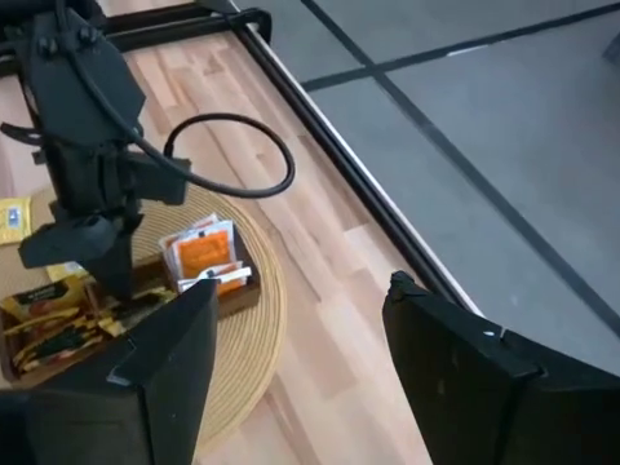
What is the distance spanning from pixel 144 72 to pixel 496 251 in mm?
1487

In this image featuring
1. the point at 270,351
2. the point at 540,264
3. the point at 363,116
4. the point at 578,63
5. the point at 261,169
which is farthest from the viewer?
the point at 578,63

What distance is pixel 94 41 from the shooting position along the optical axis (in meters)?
0.27

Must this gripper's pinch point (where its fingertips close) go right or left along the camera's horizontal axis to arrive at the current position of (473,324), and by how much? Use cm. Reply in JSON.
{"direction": "right", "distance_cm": 3.0}

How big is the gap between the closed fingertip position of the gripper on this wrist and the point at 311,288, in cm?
39.1

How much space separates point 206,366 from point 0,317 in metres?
0.36

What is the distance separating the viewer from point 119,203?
0.32m

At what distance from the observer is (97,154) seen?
11.68 inches

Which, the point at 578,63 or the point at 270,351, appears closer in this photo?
the point at 270,351

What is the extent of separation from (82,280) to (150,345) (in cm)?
36.0

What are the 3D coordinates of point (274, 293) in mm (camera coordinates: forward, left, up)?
(482, 41, -70)

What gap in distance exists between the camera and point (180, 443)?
0.07 m

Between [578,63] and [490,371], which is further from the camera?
[578,63]

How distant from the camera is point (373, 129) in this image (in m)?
1.97

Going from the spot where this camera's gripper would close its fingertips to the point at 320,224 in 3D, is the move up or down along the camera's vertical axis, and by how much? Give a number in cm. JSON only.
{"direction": "up", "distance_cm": 2.9}

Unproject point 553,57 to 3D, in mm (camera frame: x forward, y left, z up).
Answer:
(2574, -1408, 1019)

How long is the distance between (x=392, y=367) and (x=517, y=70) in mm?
2466

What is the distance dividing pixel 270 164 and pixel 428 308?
0.52 metres

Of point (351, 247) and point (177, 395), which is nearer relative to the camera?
point (177, 395)

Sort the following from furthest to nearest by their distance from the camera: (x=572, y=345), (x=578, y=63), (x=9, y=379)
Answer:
(x=578, y=63), (x=572, y=345), (x=9, y=379)

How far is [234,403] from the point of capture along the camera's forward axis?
410 mm

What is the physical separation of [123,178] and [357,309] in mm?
298

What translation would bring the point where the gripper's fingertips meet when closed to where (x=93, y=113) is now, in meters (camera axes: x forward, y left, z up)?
(0.172, 0.152, 0.102)

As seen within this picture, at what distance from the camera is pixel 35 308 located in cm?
35.5

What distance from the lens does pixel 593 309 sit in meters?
1.65

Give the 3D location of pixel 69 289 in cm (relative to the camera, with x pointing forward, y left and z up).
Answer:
(36.5, 22.0, -5.3)

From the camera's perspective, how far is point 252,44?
28.09 inches
